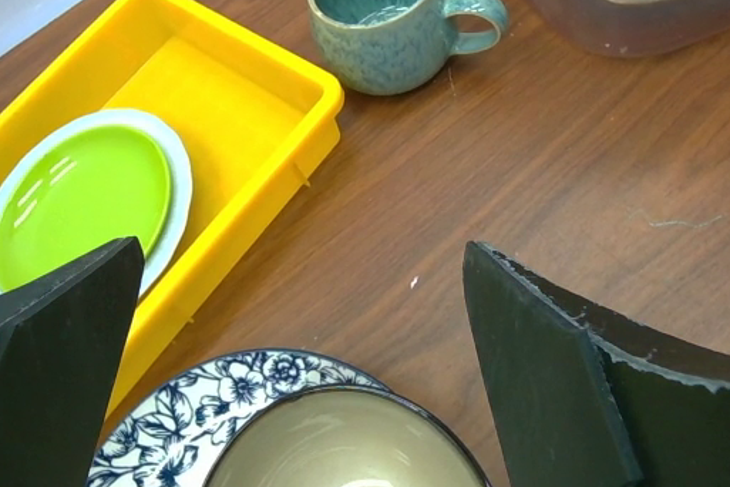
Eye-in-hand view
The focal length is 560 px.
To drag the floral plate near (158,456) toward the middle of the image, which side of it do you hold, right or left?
right
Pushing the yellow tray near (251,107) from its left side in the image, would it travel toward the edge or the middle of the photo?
the middle
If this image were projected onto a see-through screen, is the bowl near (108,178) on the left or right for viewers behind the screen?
right
